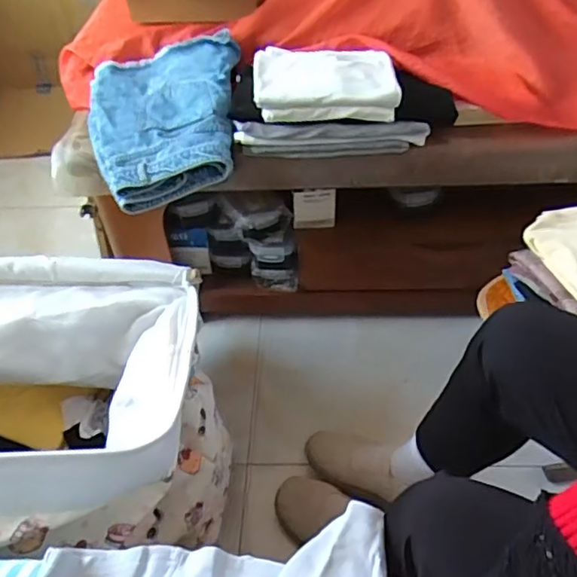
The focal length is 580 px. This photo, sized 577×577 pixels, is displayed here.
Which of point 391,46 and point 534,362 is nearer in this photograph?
point 534,362

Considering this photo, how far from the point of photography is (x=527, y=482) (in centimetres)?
99.1

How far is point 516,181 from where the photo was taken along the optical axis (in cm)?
96.1

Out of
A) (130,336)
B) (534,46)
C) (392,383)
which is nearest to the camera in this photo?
(130,336)

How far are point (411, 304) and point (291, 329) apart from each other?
0.870 ft

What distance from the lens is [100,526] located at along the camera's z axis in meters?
0.695

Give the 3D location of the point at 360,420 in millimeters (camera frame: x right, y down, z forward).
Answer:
(148, 271, 1186)

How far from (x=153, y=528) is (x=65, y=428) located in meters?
0.248

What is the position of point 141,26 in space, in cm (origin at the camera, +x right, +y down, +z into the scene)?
(-28.3, -50.6, 111.8)

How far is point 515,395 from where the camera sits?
633mm

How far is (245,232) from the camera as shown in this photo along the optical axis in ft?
3.632

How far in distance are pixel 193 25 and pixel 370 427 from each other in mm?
851

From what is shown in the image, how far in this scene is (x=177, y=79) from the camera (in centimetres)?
103.2

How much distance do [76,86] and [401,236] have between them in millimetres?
680

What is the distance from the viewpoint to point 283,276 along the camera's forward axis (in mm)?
1195

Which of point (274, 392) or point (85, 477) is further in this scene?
point (274, 392)

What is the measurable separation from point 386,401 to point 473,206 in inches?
16.78

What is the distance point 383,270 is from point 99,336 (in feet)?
1.898

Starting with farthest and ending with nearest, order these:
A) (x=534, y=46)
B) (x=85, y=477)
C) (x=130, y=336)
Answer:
(x=534, y=46) → (x=130, y=336) → (x=85, y=477)

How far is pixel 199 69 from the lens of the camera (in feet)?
3.409

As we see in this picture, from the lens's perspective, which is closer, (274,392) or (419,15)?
(419,15)

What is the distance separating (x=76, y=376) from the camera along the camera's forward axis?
0.881 metres

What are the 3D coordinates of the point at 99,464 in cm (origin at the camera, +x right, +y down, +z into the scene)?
(-20.1, 18.7, 61.3)
